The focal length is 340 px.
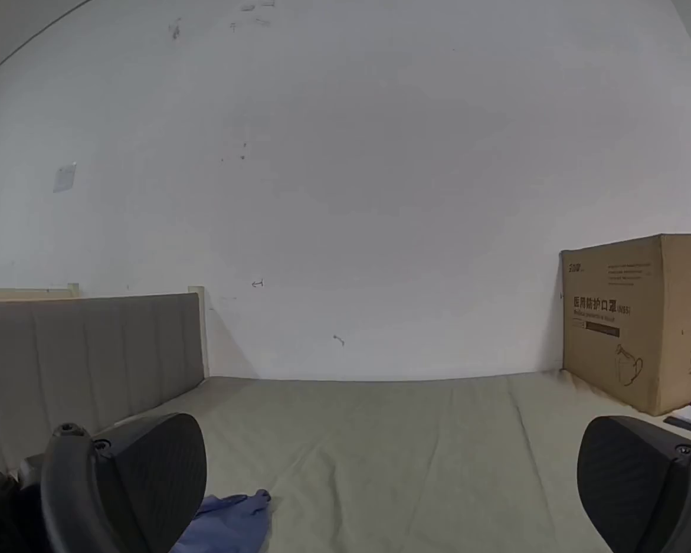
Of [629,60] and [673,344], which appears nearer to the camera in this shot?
[673,344]

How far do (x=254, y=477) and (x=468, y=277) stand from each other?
1.033m

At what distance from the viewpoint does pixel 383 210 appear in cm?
131.3

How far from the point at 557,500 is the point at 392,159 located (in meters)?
1.265

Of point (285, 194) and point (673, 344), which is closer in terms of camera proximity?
point (673, 344)

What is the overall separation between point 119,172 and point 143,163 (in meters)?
0.178

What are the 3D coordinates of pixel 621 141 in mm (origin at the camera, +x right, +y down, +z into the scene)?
(1320, -649, 1156)

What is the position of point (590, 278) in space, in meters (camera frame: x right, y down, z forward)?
(0.866, 0.020, 0.975)

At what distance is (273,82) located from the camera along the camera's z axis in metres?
1.385

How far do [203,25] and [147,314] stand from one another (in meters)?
1.593

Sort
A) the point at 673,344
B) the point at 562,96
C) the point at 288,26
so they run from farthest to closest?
the point at 288,26
the point at 562,96
the point at 673,344

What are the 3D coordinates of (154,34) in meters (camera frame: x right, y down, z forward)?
(-1.233, -1.424, 1.493)

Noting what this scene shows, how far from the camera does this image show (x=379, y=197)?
131.5cm

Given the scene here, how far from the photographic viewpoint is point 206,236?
1411mm

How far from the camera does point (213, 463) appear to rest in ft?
2.116

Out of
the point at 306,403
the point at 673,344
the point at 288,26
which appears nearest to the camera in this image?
the point at 673,344

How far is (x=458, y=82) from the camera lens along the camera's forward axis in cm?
127.2

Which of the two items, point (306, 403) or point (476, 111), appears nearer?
point (306, 403)

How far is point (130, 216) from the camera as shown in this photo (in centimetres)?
147.2

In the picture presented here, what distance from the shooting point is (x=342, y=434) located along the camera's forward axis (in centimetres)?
81.7

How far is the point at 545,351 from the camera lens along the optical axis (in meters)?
1.217

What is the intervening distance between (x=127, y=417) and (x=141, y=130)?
4.618 ft

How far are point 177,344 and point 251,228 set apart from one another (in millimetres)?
557
